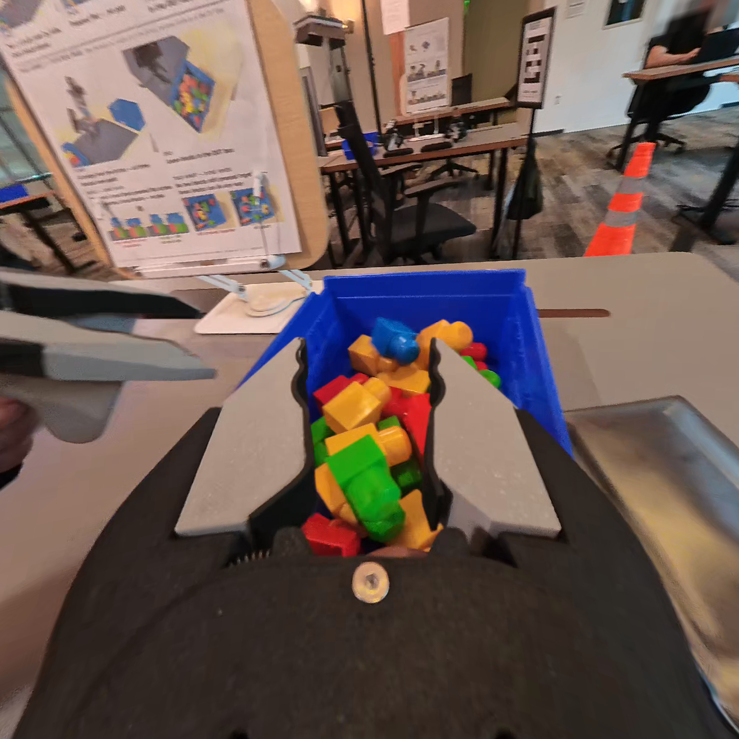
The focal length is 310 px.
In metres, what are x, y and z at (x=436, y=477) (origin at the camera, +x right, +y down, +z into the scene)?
(0.015, 0.025, 0.071)

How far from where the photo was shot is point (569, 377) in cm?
32.2

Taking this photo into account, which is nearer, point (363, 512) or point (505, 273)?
point (363, 512)

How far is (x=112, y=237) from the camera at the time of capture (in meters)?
0.410

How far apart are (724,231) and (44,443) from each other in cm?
323.6

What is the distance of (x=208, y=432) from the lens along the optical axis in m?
0.083

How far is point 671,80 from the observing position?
2.716m

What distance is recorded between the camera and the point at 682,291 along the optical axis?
1.295 feet

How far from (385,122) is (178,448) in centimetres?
579.6

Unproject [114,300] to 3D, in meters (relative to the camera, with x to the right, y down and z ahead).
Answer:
(-0.164, -0.044, 0.200)

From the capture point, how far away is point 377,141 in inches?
84.77

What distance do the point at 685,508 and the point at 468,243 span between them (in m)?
2.592

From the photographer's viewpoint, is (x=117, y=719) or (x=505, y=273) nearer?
(x=117, y=719)

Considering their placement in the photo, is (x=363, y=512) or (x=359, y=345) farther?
(x=359, y=345)

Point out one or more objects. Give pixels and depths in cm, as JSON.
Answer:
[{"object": "shiny metal tray", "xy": [659, 460], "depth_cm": 23.7}, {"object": "orange cone", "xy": [624, 204], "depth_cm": 130.3}, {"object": "instruction board", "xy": [160, 132], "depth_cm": 32.9}, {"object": "bin", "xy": [423, 280], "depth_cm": 32.7}]

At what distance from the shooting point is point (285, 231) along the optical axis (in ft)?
1.163

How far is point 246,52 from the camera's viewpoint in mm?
278

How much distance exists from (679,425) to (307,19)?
2837 millimetres
